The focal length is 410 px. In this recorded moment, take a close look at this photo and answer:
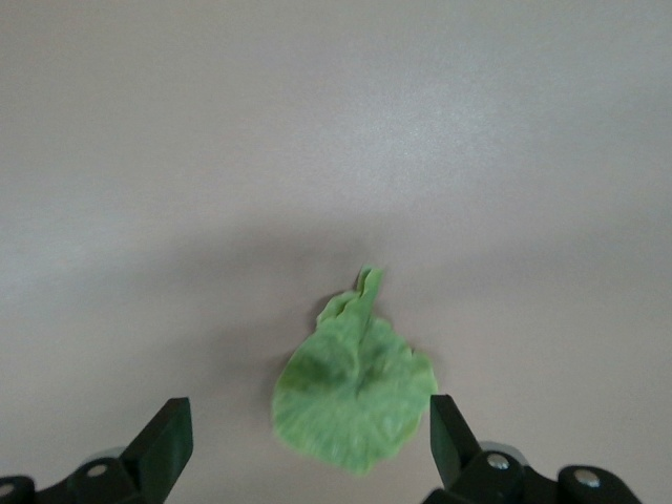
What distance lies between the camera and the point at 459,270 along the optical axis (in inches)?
10.91

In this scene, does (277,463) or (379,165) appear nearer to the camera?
(379,165)

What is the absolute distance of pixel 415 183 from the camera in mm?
268

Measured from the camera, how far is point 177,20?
0.25 m

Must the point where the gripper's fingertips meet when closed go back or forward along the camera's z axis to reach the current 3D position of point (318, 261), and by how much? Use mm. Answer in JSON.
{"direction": "forward", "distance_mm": 113}

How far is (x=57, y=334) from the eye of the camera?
0.29 metres

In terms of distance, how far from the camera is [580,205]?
0.884 feet

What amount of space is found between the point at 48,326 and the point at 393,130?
276mm

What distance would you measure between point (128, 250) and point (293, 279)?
0.377 feet

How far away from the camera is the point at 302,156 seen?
26.6 cm

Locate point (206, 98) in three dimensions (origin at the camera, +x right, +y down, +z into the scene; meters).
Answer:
(-0.085, -0.100, 0.260)

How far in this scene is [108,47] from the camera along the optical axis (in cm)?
25.6

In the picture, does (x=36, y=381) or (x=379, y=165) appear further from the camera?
(x=36, y=381)

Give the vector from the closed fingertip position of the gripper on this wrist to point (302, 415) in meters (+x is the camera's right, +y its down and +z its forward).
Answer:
(-0.015, 0.056, 0.127)

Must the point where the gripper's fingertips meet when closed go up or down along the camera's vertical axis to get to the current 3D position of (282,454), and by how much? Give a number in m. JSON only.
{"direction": "down", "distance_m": 0.090}

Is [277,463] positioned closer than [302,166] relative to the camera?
No

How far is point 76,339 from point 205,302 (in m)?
0.10

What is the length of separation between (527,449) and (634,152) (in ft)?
0.73

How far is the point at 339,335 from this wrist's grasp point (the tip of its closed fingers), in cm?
11.6

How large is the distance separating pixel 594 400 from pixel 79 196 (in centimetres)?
38.9

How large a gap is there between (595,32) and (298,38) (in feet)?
0.61

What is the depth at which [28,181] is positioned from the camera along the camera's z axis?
270mm

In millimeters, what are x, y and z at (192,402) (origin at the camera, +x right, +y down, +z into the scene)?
(-106, 109, 295)

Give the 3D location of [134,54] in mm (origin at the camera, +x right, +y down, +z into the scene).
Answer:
(-130, -127, 257)

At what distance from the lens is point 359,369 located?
286mm
